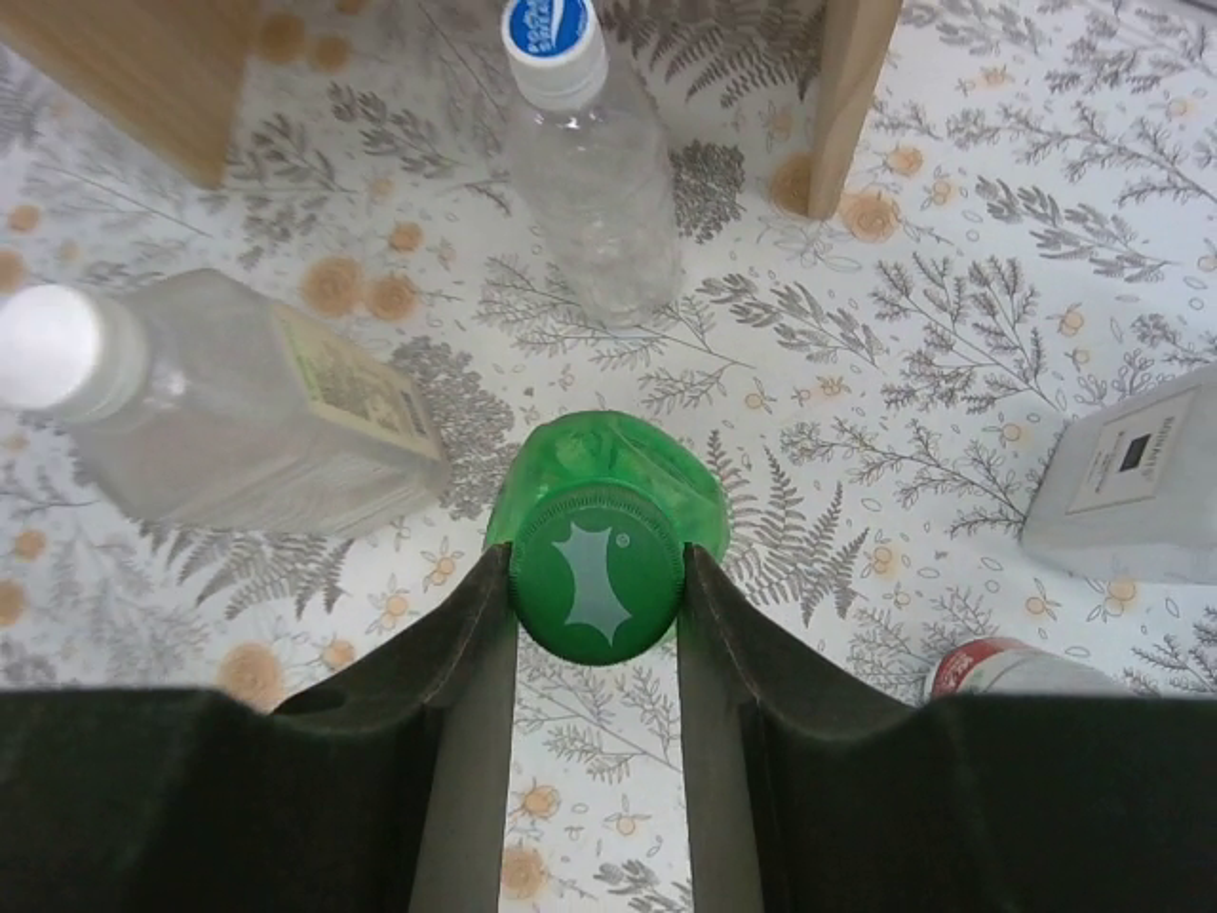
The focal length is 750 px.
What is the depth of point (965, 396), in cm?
39.7
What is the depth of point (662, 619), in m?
0.124
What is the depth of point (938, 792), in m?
0.039
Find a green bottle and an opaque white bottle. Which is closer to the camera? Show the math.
Green bottle: at (601, 505), depth ≈ 12.3 cm
Opaque white bottle: at (213, 407), depth ≈ 24.9 cm
Comparison: 12.3 < 24.9
Answer: green bottle
